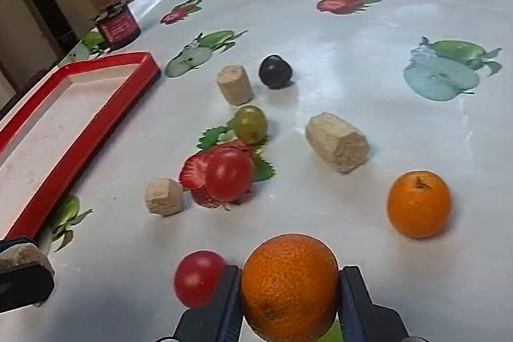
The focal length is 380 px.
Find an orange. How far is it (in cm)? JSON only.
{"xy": [289, 279], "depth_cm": 10.7}
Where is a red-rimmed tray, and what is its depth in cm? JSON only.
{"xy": [5, 196], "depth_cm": 33.0}
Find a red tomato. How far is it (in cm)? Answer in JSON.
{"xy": [198, 271], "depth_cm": 18.2}
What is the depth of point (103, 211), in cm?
27.0
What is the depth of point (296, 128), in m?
0.272
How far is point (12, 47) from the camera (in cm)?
169.0
